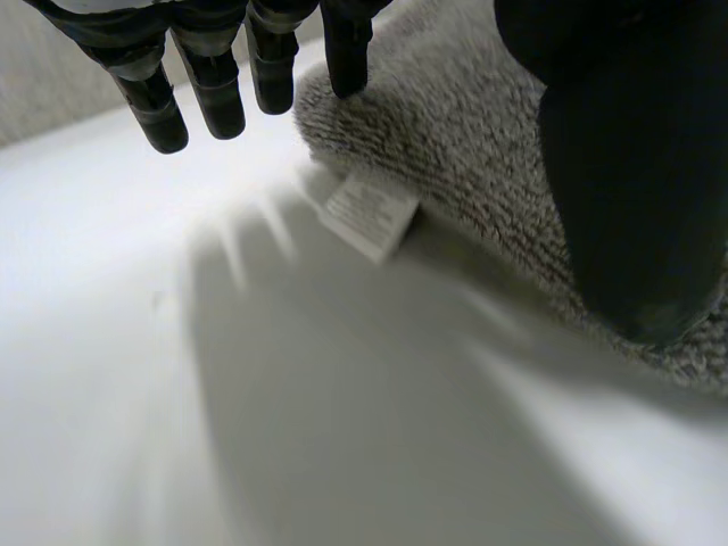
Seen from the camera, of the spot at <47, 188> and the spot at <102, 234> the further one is the spot at <47, 188>.
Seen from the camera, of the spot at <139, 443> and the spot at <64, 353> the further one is the spot at <64, 353>.
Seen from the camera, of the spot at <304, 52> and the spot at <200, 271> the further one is the spot at <304, 52>.
